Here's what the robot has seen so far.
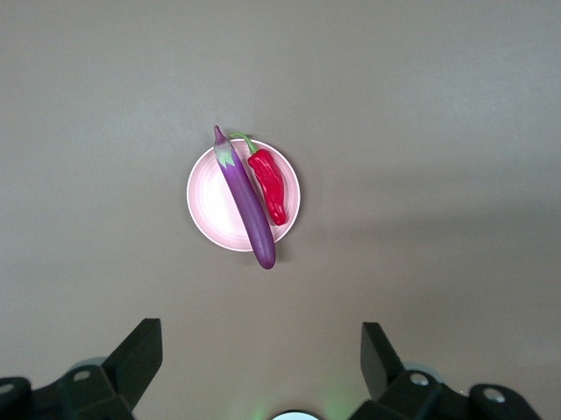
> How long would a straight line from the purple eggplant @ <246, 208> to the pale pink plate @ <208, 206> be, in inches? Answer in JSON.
{"estimate_in": 3.6}
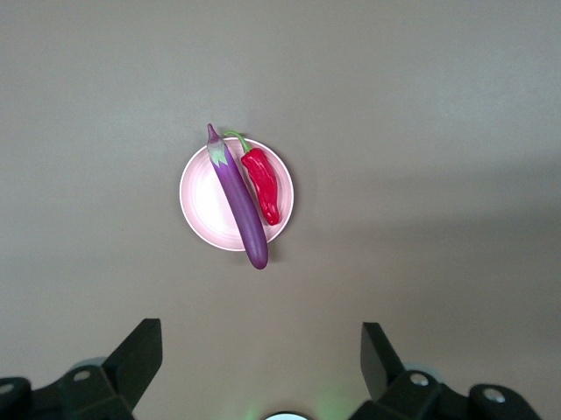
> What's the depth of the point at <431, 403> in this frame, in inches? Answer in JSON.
{"estimate_in": 3.7}
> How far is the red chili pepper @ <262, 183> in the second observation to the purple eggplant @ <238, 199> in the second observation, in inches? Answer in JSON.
{"estimate_in": 1.9}
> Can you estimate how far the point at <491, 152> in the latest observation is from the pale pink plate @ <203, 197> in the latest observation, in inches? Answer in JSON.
{"estimate_in": 19.8}
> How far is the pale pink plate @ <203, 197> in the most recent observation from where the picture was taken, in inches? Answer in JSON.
{"estimate_in": 23.7}
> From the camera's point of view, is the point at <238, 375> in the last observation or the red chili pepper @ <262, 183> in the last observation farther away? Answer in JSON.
{"estimate": "point at <238, 375> in the last observation"}
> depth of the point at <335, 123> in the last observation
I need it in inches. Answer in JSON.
{"estimate_in": 22.8}
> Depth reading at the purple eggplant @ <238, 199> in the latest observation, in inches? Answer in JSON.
{"estimate_in": 21.7}
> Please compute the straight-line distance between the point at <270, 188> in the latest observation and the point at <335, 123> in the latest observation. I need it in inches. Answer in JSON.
{"estimate_in": 6.2}
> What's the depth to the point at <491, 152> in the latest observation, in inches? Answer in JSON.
{"estimate_in": 22.7}
